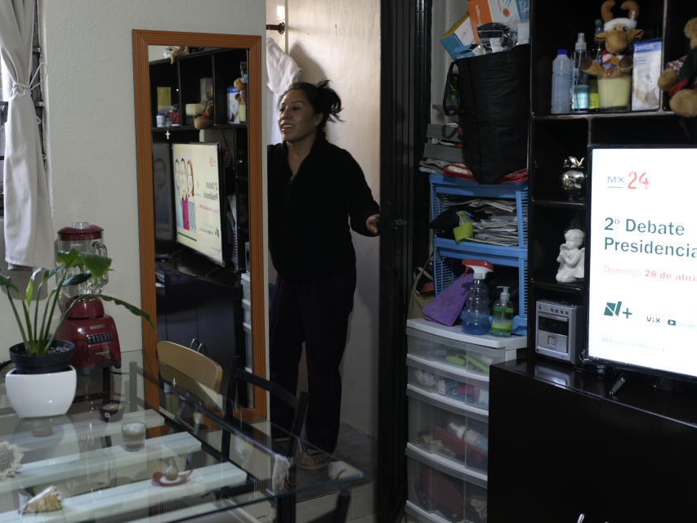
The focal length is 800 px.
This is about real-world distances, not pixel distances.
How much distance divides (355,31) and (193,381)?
2059 mm

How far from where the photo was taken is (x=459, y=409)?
2.85 m

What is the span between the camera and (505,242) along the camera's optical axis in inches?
114

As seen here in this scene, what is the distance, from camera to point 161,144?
2883mm

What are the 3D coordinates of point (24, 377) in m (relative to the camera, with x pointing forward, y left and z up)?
(2.11, 0.86, -0.31)

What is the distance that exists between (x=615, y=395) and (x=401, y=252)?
42.5 inches

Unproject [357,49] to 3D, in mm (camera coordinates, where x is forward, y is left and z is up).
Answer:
(3789, -43, 1009)

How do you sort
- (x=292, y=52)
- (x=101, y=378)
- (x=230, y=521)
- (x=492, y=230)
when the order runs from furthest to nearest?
(x=292, y=52)
(x=492, y=230)
(x=101, y=378)
(x=230, y=521)

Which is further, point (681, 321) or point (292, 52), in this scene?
point (292, 52)

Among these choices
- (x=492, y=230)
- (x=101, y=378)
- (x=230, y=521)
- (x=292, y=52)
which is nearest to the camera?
(x=230, y=521)

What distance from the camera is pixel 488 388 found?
9.02ft

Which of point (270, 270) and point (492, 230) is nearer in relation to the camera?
point (492, 230)

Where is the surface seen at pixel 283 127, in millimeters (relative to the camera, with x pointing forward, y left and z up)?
(3483, 286, 585)

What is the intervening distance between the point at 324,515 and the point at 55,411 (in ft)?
4.62

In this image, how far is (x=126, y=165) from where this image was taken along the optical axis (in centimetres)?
282

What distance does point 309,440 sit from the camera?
140 inches

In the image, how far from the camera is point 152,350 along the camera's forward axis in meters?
2.93

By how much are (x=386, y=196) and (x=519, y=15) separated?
2.65ft

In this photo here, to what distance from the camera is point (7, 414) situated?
216 cm

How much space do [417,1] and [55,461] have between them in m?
2.15

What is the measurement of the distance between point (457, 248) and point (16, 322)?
1.59 metres

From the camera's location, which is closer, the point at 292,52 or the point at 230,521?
the point at 230,521

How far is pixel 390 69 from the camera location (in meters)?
2.97
